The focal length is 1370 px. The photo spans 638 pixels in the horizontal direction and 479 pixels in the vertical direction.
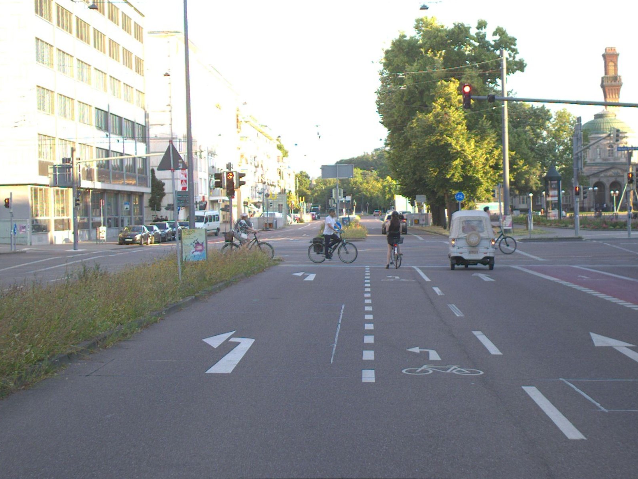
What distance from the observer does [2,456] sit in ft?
28.9

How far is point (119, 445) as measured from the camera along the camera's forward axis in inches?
366

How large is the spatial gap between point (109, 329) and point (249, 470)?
8.04m

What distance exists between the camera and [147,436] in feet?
31.8

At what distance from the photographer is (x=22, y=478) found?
8.12 meters

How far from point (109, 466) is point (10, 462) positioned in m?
0.70

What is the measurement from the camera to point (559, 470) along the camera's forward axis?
8384 mm

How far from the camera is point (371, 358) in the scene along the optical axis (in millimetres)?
14780

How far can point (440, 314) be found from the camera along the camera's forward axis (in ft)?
70.6

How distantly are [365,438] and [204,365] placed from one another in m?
4.76

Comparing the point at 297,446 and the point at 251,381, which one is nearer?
the point at 297,446

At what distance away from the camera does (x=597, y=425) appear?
33.3 feet

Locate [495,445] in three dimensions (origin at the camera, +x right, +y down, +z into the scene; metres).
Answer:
(1.20, 1.39, 9.29)

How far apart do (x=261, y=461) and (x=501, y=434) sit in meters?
1.94

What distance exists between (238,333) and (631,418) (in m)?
8.14

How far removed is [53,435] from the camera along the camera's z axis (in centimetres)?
974

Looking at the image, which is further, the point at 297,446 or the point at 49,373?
the point at 49,373

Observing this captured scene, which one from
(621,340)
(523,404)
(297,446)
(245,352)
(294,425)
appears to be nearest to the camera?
(297,446)

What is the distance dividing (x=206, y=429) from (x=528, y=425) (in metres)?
2.39

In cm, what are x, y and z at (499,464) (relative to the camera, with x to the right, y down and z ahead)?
(113, 140, 855)

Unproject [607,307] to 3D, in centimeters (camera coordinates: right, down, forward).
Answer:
(484, 114, 2286)

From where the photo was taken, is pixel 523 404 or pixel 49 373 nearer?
pixel 523 404

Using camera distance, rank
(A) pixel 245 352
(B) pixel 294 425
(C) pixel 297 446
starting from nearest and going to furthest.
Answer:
(C) pixel 297 446
(B) pixel 294 425
(A) pixel 245 352
